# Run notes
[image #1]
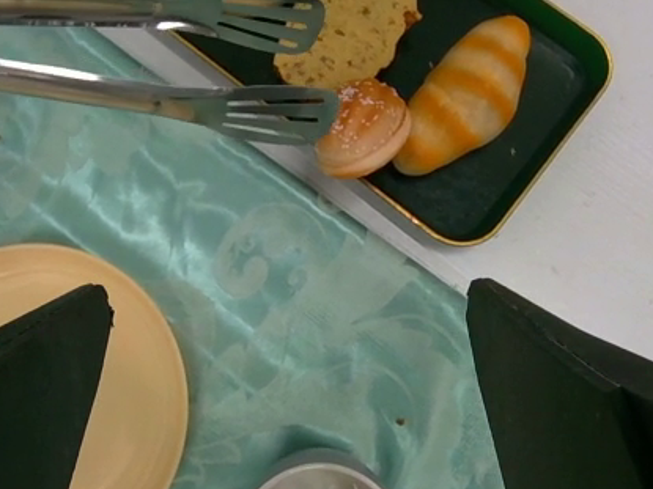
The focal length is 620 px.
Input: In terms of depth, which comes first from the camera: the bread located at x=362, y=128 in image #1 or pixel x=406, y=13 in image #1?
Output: The bread located at x=362, y=128 in image #1.
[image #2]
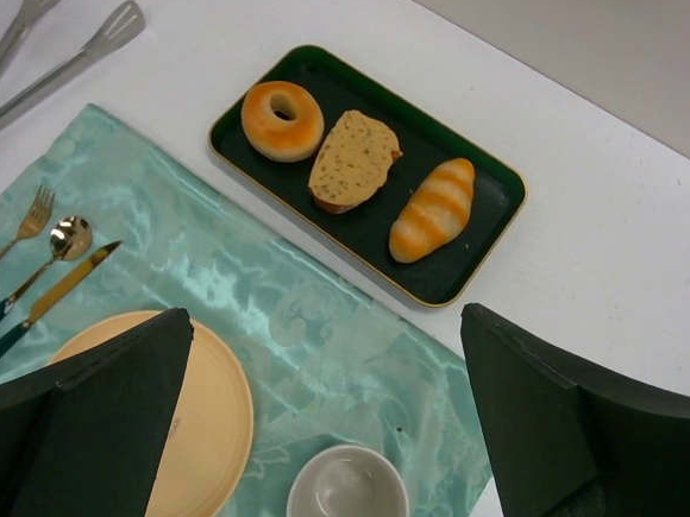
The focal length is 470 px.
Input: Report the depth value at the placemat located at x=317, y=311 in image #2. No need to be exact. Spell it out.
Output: Four hundred fifty-two millimetres.
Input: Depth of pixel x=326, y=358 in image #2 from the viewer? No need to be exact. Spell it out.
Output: Four hundred thirty-nine millimetres.
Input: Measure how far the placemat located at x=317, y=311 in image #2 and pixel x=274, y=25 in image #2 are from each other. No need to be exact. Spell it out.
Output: Three hundred sixty-six millimetres.
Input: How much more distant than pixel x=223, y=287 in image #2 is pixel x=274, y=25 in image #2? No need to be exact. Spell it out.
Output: One hundred eighteen millimetres.
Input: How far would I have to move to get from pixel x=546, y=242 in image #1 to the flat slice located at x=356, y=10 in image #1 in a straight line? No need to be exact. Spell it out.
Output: Two hundred millimetres.
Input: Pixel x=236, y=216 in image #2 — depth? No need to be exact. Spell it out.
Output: Four hundred seventy-nine millimetres.
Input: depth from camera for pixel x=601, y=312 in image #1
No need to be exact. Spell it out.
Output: Four hundred nine millimetres.
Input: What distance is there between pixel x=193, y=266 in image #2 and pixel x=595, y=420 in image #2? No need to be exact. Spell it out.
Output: Four hundred thirty-nine millimetres.
